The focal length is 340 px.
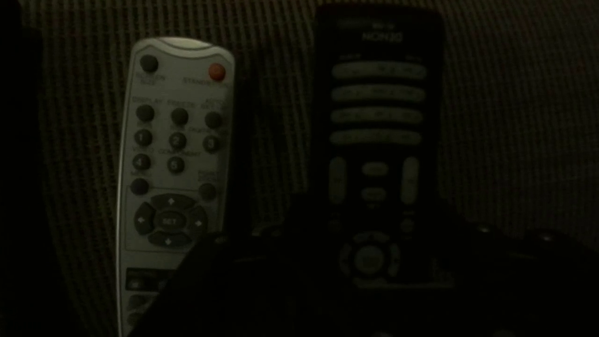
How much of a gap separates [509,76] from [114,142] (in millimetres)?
221

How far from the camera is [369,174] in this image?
13.0 centimetres

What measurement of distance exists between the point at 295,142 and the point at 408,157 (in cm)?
6.8

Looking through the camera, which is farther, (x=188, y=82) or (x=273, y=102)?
(x=273, y=102)

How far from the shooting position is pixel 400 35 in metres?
0.125

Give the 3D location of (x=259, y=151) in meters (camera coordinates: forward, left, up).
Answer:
(0.180, 0.022, 0.010)

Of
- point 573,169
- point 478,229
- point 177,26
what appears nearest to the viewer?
point 478,229

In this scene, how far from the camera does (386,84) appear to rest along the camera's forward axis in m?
0.127

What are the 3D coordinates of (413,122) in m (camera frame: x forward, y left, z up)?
(0.130, -0.043, 0.018)

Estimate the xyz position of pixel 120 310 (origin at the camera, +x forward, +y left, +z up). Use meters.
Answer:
(0.152, 0.080, -0.062)

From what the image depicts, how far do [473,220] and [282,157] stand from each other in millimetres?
115

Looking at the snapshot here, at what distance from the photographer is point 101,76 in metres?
0.167

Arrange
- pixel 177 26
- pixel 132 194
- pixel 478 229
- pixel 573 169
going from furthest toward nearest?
pixel 573 169 > pixel 177 26 > pixel 132 194 > pixel 478 229

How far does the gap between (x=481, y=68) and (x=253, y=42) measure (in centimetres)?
13.2

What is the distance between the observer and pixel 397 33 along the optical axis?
12.5 cm

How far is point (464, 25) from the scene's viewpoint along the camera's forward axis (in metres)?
0.202

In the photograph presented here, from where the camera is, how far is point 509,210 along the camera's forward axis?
20.1cm

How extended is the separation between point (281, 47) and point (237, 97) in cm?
4.4

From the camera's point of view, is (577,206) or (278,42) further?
(577,206)

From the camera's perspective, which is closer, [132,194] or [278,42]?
[132,194]

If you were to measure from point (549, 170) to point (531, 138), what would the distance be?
0.072 feet

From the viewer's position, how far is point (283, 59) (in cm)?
18.2

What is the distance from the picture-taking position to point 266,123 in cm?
18.0
